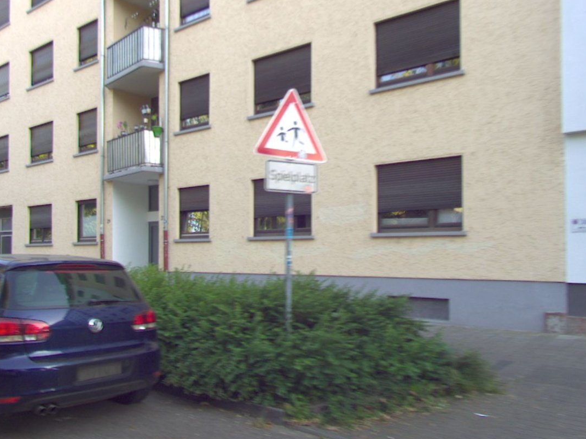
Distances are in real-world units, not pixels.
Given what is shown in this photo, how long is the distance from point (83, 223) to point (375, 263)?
10.7 m

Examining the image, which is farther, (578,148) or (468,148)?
(468,148)

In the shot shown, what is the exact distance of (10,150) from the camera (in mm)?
20013

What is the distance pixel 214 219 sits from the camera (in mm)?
13186

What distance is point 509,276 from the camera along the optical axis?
8935 mm

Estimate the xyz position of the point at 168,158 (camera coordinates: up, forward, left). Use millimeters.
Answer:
(1547, 14337, 3273)

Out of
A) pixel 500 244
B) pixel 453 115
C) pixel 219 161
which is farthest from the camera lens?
pixel 219 161

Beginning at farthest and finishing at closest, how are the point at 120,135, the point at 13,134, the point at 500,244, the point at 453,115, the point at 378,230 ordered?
the point at 13,134 → the point at 120,135 → the point at 378,230 → the point at 453,115 → the point at 500,244

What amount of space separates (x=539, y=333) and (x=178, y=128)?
9.78 m

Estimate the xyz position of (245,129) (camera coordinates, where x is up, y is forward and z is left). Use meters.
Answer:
(2.02, 12.69, 1.10)

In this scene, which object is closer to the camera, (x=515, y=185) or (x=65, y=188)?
(x=515, y=185)

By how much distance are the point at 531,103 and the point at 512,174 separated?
1.13 m

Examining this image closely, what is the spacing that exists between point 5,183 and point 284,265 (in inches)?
533

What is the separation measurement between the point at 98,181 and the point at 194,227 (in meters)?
3.68

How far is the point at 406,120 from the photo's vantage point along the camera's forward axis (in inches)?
402

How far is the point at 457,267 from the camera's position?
374 inches

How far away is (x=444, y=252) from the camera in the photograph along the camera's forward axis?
965cm

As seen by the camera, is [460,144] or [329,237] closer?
[460,144]

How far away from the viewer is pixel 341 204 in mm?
10992

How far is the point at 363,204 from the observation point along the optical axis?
10.7m

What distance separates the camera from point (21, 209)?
19.3 m

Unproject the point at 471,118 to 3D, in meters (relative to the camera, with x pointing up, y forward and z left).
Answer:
(1.67, 9.48, -3.04)

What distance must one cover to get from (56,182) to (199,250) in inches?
289
